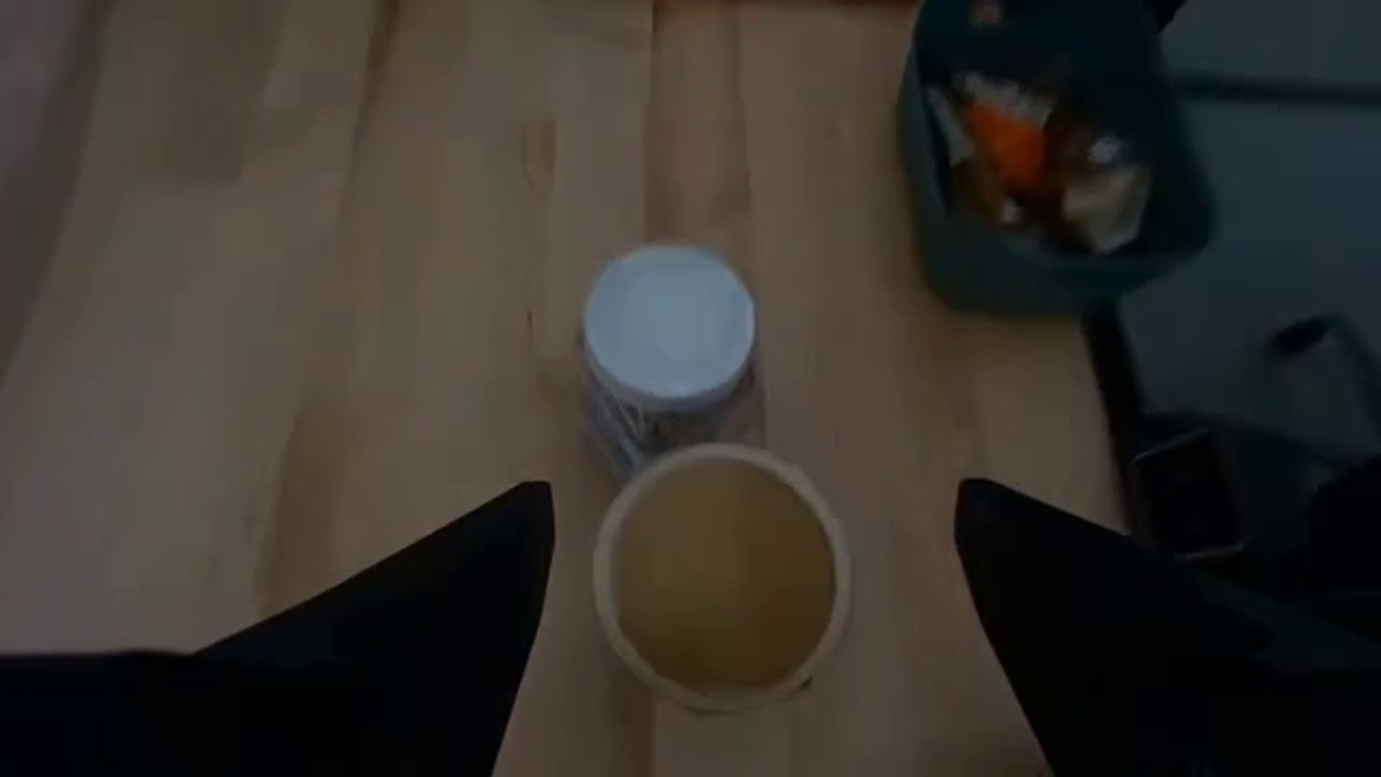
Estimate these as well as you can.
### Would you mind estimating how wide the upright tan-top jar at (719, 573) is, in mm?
57

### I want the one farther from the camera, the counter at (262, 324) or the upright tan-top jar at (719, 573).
counter

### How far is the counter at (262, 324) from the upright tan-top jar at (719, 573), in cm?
23.4

